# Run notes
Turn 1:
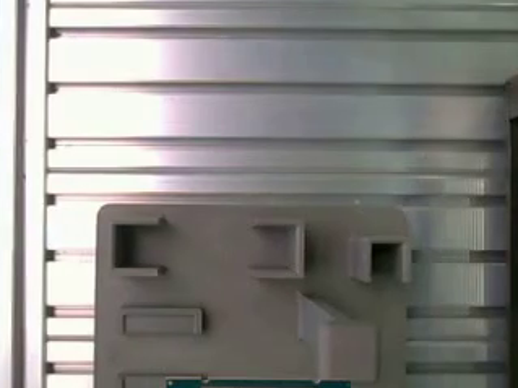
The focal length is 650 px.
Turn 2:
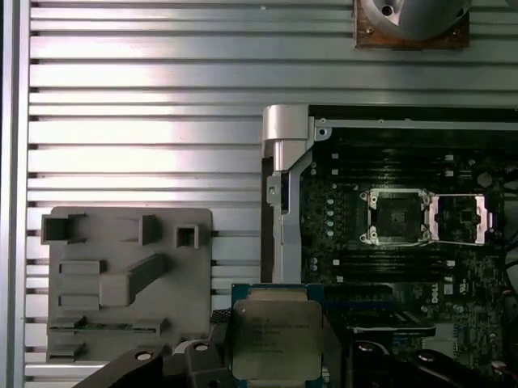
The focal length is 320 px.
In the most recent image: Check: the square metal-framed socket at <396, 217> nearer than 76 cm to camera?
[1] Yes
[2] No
1
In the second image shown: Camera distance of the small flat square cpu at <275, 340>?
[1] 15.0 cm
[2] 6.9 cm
1
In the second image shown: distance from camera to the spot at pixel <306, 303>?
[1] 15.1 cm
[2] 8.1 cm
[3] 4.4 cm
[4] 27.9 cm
1
